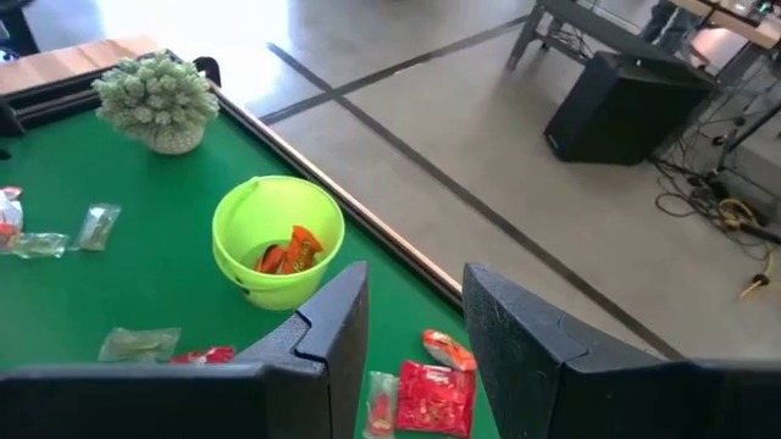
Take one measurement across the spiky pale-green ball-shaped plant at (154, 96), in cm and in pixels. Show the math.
Real span ~ 11.8 cm
Opposite edges: (147, 57), (164, 142)
Span in the image = sqrt((164 - 147)**2 + (142 - 57)**2) = 87 px
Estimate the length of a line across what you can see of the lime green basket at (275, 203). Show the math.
Real span ~ 15.2 cm
Opposite edges: (244, 289), (304, 181)
Span in the image = sqrt((304 - 244)**2 + (289 - 181)**2) = 124 px
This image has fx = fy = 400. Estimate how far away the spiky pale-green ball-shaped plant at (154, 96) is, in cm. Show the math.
Depth = focal length * real span / span in the image = 400 * 11.8 / 87 = 54.3 cm
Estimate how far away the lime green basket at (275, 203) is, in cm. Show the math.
Depth = focal length * real span / span in the image = 400 * 15.2 / 124 = 49.0 cm
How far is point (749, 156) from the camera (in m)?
2.599
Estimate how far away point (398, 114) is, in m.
2.290
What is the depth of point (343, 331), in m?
0.070
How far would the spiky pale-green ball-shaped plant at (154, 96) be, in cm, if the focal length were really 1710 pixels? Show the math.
Depth = focal length * real span / span in the image = 1710 * 11.8 / 87 = 231.9 cm
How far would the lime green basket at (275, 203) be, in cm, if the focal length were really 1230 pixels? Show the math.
Depth = focal length * real span / span in the image = 1230 * 15.2 / 124 = 150.8 cm
